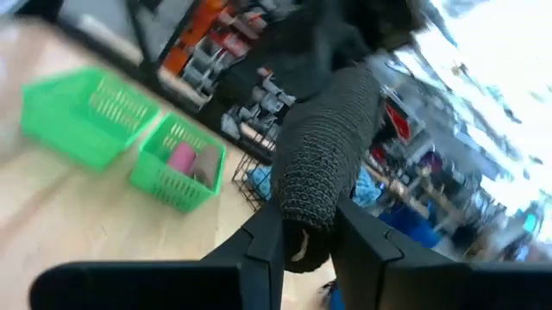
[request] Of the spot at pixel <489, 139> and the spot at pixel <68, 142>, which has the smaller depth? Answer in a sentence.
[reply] Of the spot at pixel <489, 139> and the spot at pixel <68, 142>, the camera is closer to the spot at pixel <68, 142>.
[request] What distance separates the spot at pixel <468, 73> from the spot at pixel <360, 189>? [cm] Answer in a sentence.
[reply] The Euclidean distance from the spot at pixel <468, 73> to the spot at pixel <360, 189> measures 427.9 centimetres.
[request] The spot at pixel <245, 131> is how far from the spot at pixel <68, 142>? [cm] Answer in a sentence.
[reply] The distance separating the spot at pixel <68, 142> and the spot at pixel <245, 131> is roughly 44.3 centimetres.
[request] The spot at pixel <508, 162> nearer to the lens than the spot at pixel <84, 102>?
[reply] no
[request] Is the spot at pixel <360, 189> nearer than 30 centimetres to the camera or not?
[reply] no
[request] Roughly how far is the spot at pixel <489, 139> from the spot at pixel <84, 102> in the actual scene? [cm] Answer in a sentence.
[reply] The segment joining the spot at pixel <489, 139> and the spot at pixel <84, 102> has a length of 485.9 centimetres.
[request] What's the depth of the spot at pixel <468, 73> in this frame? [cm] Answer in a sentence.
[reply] As far as I can tell, the spot at pixel <468, 73> is 383.6 centimetres from the camera.
